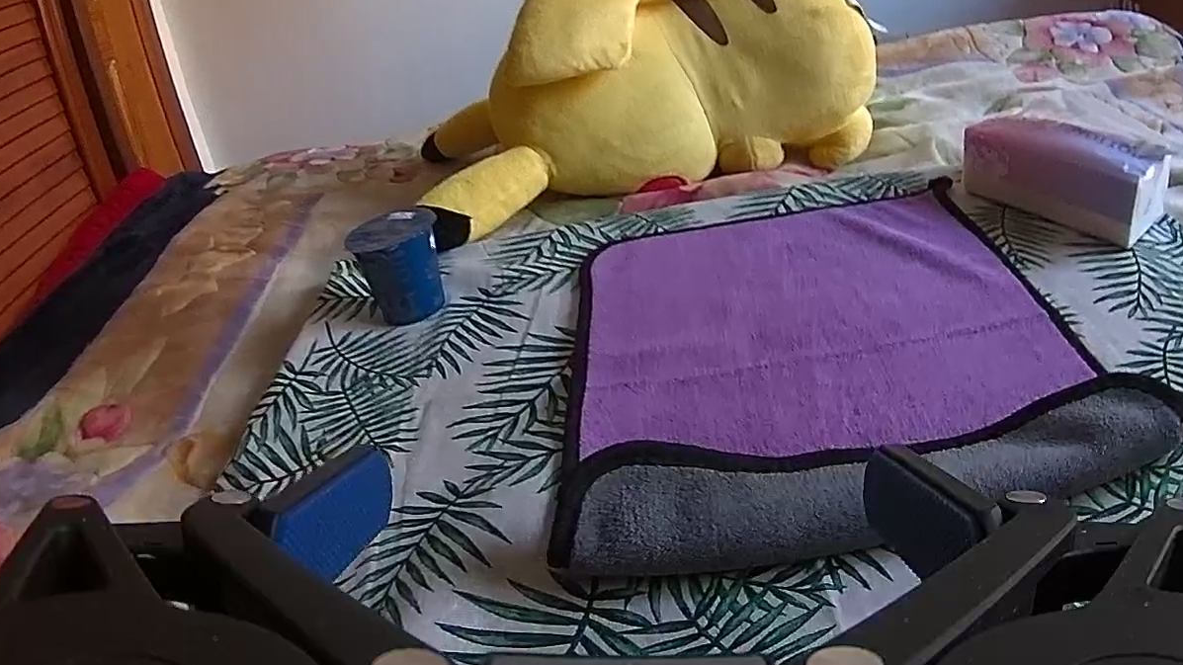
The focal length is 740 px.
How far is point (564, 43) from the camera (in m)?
0.615
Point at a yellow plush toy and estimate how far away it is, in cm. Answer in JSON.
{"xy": [683, 71], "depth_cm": 66.2}
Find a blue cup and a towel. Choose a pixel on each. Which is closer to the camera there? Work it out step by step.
Blue cup: at (398, 266), depth: about 48.4 cm
Towel: at (784, 317), depth: about 43.2 cm
Comparison: 43.2 < 48.4
Answer: towel
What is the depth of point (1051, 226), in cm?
47.8
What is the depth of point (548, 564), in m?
0.278
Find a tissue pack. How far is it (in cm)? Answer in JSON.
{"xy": [1064, 175], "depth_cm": 45.9}
